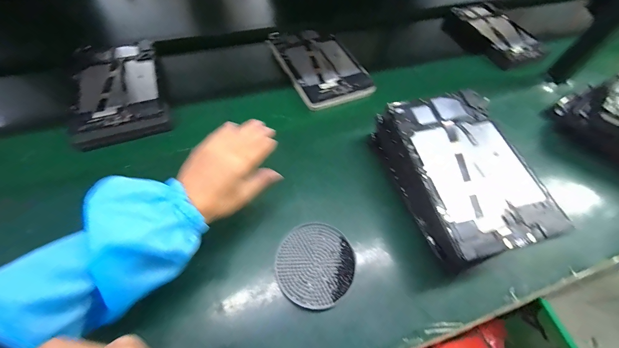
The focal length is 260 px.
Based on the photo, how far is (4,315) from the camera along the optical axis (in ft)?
0.661

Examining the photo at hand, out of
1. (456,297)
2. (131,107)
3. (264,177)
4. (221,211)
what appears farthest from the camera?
(131,107)

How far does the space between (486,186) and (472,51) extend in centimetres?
50.0

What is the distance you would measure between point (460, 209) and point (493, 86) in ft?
1.393

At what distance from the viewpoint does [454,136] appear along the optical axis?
1.240 ft

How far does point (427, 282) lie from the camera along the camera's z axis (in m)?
0.376

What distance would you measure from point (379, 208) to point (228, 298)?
275 millimetres

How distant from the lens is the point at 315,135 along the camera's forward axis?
0.517 meters

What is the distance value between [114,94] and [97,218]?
0.359 m

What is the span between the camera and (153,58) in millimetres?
546

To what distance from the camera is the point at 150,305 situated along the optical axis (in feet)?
1.085

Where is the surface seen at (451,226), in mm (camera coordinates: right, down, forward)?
(174, 64, 319)

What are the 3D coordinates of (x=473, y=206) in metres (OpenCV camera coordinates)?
(0.207, 0.041, 0.328)

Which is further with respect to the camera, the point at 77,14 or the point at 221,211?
the point at 77,14

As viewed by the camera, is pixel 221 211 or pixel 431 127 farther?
pixel 431 127

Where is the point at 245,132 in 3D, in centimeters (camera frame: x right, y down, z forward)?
(-8.0, -5.2, 32.4)

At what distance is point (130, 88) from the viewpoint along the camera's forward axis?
48.6 centimetres

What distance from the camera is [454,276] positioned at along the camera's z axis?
380 mm

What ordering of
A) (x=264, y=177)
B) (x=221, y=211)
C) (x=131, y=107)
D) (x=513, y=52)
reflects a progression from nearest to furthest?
(x=221, y=211) < (x=264, y=177) < (x=131, y=107) < (x=513, y=52)

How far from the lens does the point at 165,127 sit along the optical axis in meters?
0.472

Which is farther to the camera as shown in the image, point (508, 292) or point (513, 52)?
point (513, 52)

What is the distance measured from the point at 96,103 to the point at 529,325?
94.0cm

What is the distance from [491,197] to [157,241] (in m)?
0.390
